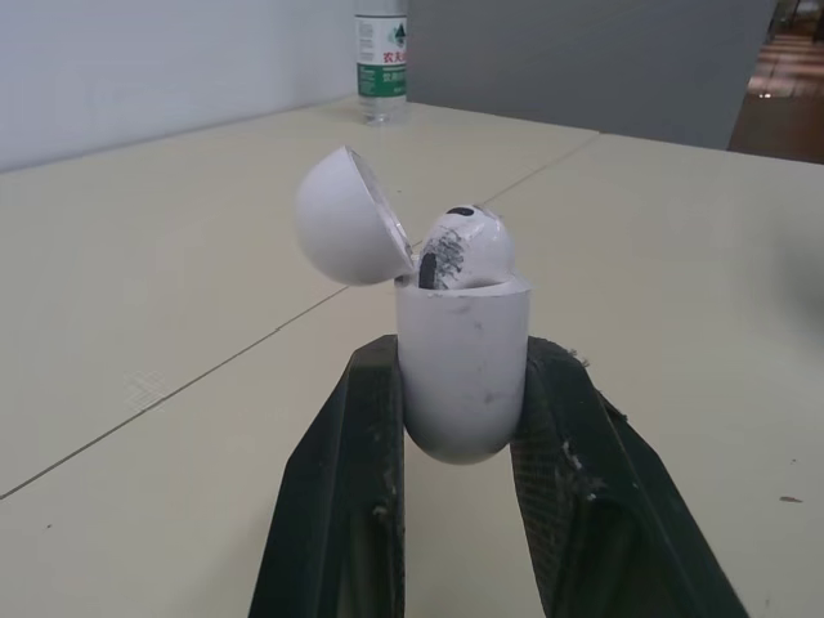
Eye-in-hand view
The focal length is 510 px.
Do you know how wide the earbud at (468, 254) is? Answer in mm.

13 mm

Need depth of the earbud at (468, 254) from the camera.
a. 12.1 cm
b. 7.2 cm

b.

